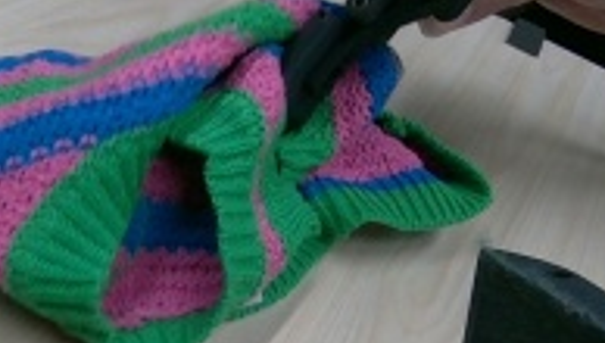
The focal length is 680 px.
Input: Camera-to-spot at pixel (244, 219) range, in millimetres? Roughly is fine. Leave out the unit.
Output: 172
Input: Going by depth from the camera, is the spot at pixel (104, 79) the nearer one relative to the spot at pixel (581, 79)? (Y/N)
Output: Y
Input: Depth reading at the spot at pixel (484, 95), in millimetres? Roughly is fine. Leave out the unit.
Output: 391
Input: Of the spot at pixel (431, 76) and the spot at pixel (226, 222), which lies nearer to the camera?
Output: spot at pixel (226, 222)
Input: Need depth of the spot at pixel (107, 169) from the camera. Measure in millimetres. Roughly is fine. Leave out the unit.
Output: 162
